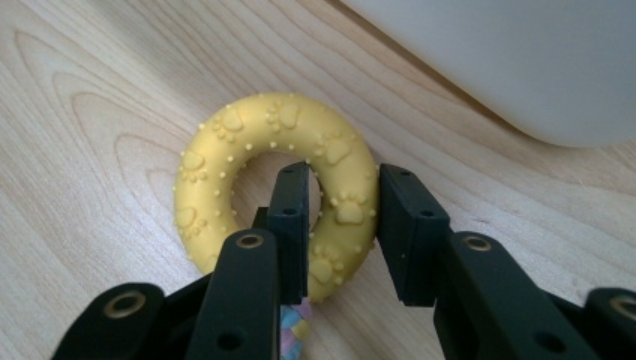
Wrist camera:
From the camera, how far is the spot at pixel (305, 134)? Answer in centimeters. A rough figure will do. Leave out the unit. 10
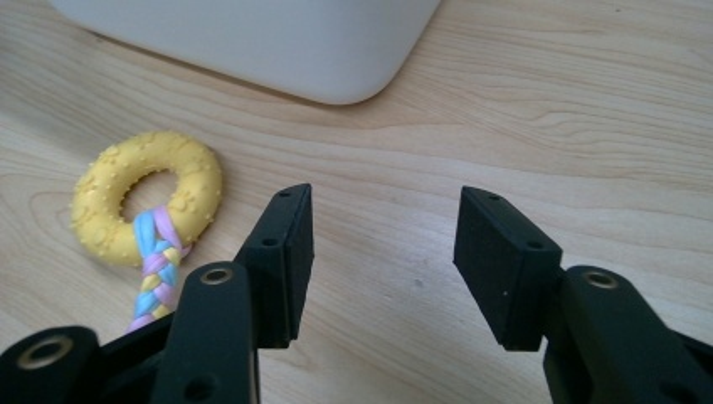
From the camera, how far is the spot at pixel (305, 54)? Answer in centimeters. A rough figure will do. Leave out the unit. 17
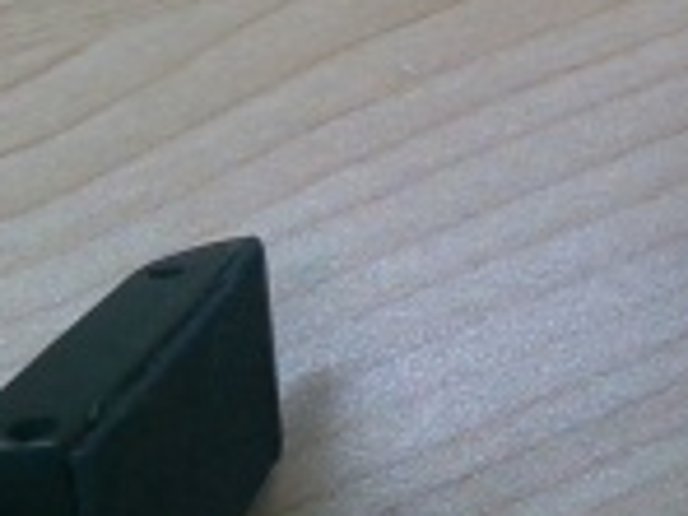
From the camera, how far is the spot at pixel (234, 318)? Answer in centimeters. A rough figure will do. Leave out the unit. 8
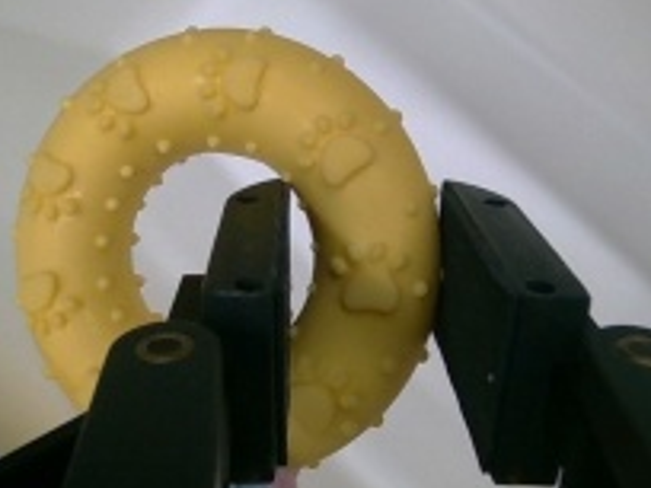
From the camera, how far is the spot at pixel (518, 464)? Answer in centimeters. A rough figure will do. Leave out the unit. 8
